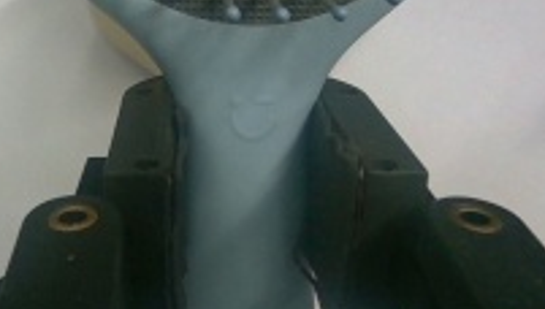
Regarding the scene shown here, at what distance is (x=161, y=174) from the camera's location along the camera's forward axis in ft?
0.245

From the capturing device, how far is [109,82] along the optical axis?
1.013ft

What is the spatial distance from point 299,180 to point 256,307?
0.068 ft

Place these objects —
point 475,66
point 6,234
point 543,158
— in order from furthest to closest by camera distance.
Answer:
point 475,66
point 543,158
point 6,234

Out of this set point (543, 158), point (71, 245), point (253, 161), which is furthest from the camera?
point (543, 158)

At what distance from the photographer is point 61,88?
0.998 feet

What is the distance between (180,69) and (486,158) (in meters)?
0.256

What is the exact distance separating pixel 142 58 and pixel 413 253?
25.2 centimetres

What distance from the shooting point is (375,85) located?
327 mm

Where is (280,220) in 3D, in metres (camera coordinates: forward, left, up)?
(0.093, -0.001, -0.010)

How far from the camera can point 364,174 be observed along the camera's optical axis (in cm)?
8.0

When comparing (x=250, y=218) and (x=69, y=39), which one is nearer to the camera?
(x=250, y=218)

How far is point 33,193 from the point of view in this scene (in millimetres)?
273

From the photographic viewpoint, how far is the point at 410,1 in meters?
0.361

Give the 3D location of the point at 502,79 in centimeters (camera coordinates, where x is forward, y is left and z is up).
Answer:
(33.8, -12.3, 4.1)

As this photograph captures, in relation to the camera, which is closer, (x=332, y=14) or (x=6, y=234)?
(x=332, y=14)

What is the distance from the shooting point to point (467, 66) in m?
0.339

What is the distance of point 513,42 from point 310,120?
11.58 inches

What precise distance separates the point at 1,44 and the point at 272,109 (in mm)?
280

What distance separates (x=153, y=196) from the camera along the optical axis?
0.075 metres

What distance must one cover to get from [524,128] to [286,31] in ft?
0.889

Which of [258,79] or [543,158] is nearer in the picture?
[258,79]

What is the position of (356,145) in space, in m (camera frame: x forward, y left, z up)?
(0.085, -0.011, 0.001)
